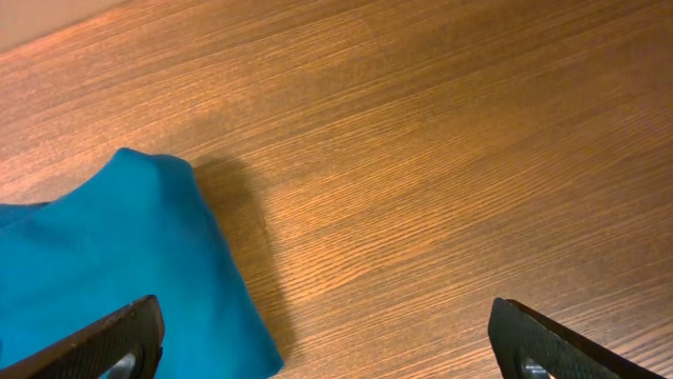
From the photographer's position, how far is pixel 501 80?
0.322 m

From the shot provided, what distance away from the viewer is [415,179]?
11.86 inches

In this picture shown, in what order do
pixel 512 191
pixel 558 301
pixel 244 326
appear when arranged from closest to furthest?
pixel 244 326, pixel 558 301, pixel 512 191

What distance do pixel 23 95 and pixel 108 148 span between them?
12.8 centimetres

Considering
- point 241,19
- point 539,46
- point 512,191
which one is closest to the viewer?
point 512,191

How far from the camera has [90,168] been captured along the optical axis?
331mm

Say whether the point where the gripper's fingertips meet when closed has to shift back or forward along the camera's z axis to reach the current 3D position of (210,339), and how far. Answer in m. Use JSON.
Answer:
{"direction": "forward", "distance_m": 0.137}

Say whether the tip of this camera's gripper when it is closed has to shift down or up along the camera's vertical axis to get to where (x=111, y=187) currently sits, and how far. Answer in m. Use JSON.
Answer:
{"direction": "up", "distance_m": 0.035}

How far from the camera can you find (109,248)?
0.812ft

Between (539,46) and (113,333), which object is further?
(539,46)

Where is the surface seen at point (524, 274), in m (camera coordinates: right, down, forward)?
(0.153, 0.069, 0.271)

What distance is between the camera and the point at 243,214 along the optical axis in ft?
1.000

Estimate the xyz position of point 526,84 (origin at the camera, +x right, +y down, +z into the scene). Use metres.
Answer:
(0.182, -0.098, 0.319)

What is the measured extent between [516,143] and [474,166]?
4.4cm

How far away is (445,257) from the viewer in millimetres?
280

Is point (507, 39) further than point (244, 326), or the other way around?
point (507, 39)

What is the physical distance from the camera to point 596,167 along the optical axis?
291 mm

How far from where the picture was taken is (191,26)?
1.219ft

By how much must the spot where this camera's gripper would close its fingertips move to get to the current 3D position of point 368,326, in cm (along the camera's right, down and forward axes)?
(2.8, 7.5, 17.4)

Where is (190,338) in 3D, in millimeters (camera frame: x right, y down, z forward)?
(-98, 103, 233)

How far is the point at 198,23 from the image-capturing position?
0.372 meters

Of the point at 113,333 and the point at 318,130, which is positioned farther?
the point at 318,130

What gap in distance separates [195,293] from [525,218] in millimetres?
266

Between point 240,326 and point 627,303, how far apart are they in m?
0.292

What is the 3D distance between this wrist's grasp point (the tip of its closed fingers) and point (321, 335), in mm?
194

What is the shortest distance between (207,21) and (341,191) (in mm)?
245

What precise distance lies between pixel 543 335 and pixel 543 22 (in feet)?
1.210
